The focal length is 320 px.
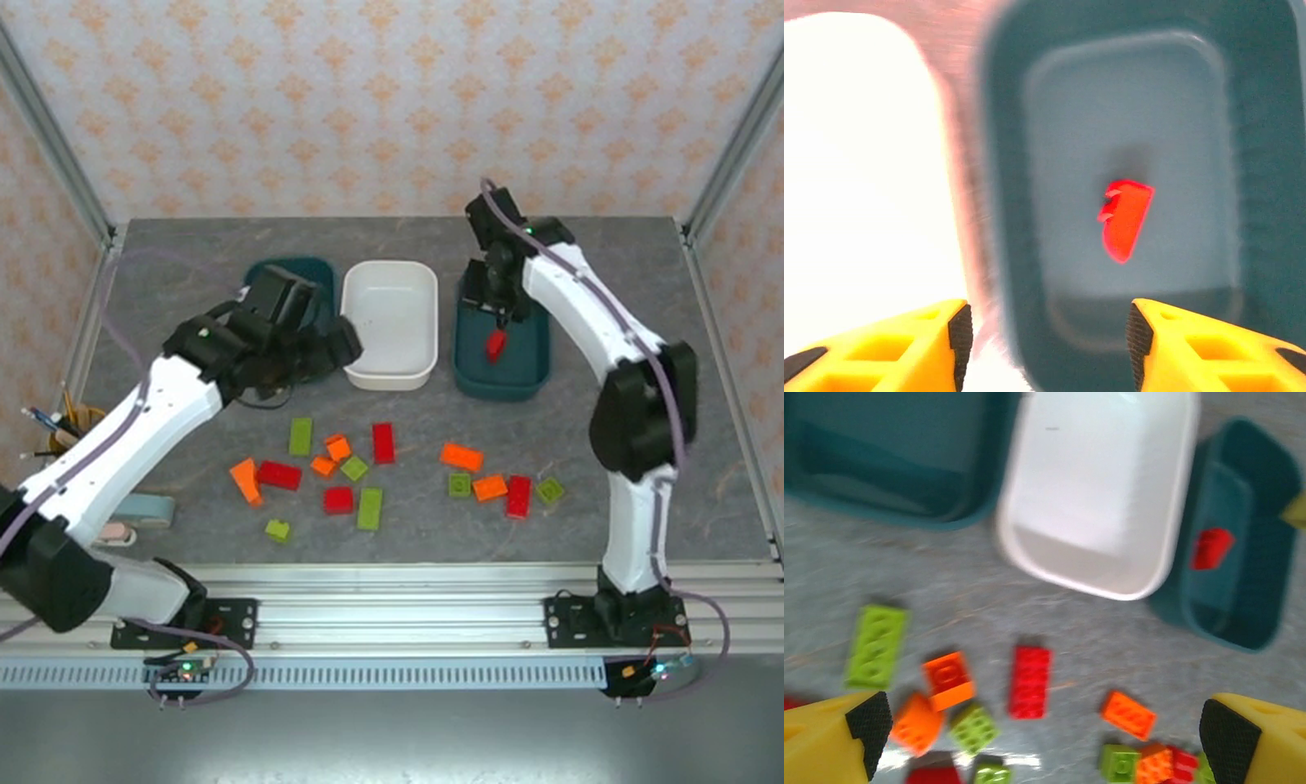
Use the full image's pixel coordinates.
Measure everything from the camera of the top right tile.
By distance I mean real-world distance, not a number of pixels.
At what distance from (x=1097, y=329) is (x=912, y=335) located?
19.2 cm

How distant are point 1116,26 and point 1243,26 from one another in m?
0.07

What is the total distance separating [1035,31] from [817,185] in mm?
219

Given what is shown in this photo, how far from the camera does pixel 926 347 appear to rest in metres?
0.06

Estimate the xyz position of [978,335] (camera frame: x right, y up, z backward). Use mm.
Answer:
(-57, -114, -254)

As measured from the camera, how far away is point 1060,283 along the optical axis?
0.24 metres

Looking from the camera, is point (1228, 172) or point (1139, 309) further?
point (1228, 172)

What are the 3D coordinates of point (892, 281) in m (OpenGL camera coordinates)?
(-0.128, -0.072, -0.261)

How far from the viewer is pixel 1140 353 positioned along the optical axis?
0.272ft

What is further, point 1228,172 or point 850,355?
point 1228,172

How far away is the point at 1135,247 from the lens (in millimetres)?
227

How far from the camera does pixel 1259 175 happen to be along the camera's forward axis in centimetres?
18.9

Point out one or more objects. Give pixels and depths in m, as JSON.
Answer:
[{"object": "teal bin", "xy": [998, 204], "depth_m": 0.180}, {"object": "red brick", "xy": [1125, 219], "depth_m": 0.194}]

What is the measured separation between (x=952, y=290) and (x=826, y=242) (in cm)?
11.8

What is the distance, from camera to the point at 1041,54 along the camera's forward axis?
220 mm

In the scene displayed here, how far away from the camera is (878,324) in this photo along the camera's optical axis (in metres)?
0.07

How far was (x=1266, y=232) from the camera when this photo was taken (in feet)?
0.62

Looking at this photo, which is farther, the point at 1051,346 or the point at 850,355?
the point at 1051,346
